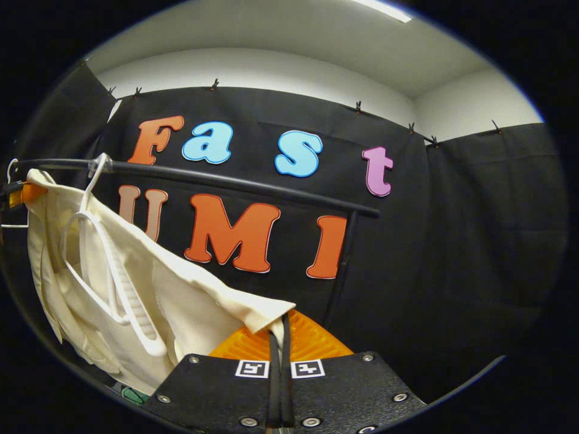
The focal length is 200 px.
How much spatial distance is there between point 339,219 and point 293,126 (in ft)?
1.634

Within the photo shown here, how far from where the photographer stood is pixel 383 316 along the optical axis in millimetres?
795

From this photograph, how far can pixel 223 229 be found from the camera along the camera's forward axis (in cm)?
74.4

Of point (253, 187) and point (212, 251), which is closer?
point (253, 187)

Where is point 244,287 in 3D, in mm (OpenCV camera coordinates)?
(-187, 340, 747)

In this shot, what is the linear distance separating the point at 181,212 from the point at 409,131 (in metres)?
1.283

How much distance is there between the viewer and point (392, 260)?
0.795 m

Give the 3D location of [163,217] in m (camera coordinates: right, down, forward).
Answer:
(-0.554, -0.002, 0.717)

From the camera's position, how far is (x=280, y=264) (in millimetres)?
759

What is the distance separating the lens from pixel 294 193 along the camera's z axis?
0.273 m

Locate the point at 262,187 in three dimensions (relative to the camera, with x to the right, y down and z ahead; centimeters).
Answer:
(-3.6, -4.5, 25.4)

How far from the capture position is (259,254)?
0.753m

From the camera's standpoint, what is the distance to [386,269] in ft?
2.599

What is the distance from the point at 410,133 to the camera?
84.9cm

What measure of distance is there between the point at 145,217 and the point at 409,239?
4.055 feet

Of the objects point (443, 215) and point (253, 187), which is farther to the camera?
point (443, 215)

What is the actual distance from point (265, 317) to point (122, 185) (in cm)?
100.4

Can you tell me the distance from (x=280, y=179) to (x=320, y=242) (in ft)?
1.081

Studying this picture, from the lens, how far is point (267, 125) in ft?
2.465

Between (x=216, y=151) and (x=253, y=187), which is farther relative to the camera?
(x=216, y=151)

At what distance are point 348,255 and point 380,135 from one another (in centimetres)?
81.4
